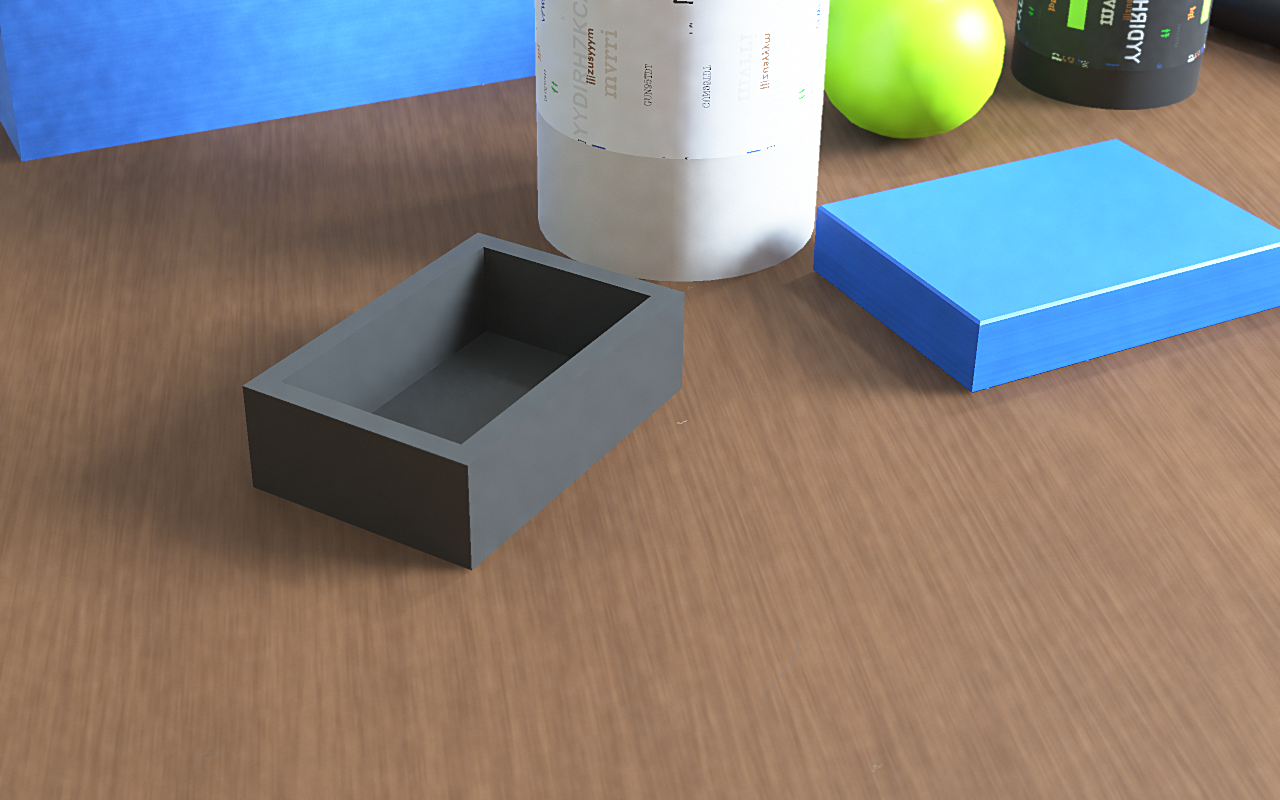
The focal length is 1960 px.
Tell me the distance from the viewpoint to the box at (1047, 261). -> 55.5 centimetres
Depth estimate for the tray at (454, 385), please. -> 53.0 centimetres
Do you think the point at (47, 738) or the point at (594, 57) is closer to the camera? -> The point at (47, 738)
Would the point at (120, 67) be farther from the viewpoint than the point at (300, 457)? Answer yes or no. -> Yes
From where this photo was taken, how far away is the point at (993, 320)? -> 52.6 centimetres
